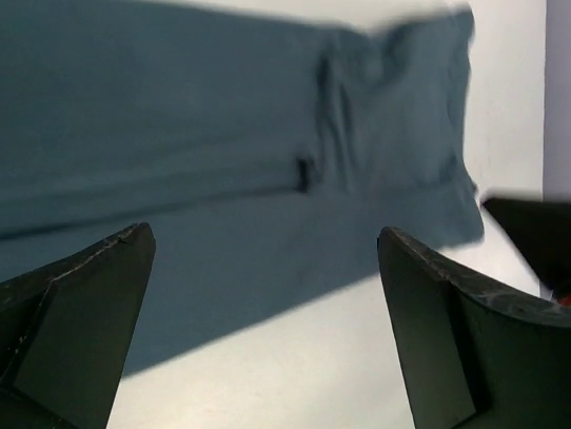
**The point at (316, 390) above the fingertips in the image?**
No.

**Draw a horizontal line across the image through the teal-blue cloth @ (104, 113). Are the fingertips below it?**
Yes.

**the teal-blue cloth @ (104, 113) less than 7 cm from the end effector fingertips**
No.

